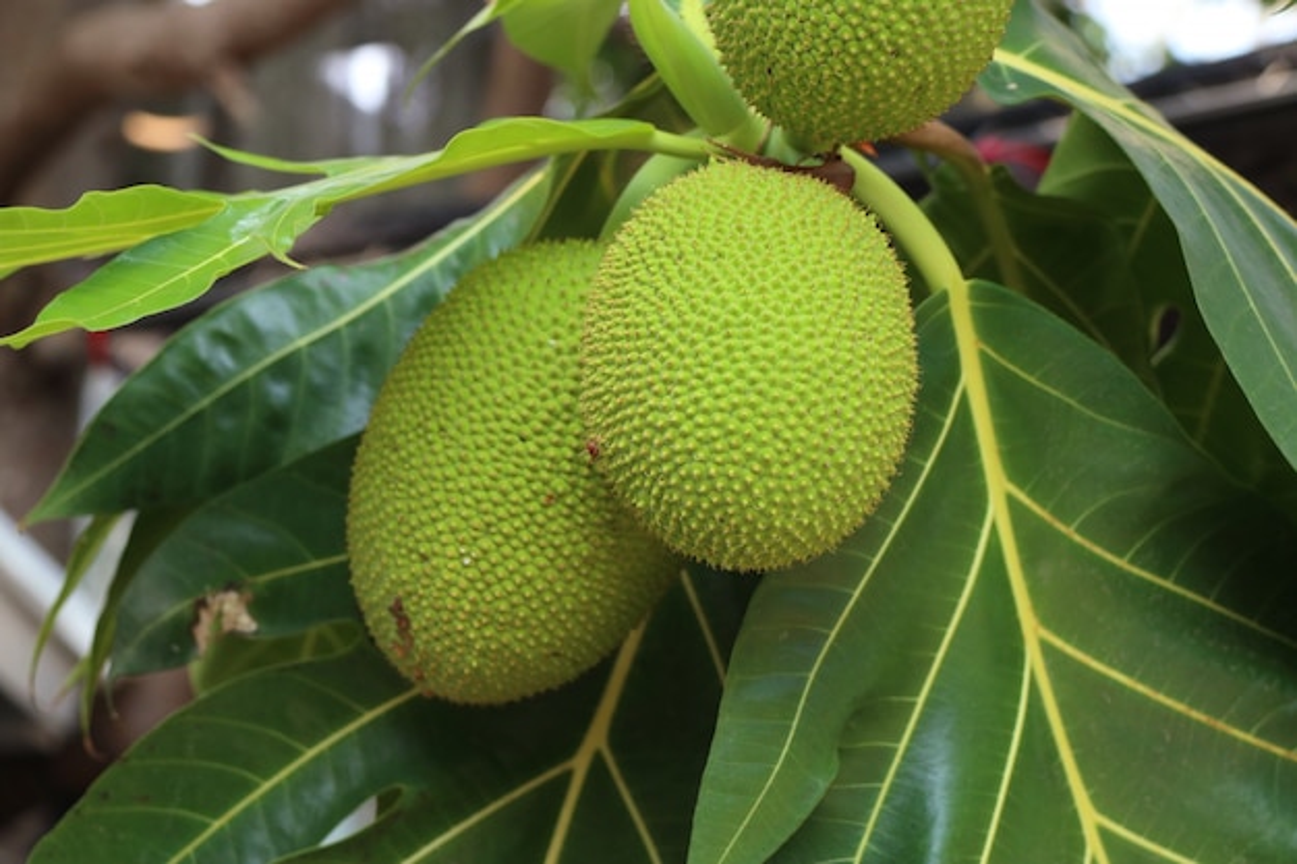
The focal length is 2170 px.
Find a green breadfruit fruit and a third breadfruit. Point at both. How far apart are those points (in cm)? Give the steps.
Green breadfruit fruit: pixel (496, 494), depth: about 75.4 cm
Third breadfruit: pixel (751, 365), depth: about 70.6 cm
Difference across the image: about 9.7 cm
Depth difference = 75.4 - 70.6 = 4.8 cm
Total distance = sqrt(difference across the image^2 + depth difference^2) = sqrt(9.7^2 + 4.8^2) = 10.8 cm
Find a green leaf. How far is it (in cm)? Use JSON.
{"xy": [272, 373], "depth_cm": 92.9}
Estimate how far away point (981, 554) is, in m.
0.772
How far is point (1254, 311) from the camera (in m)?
0.748
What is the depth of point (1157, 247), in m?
0.933
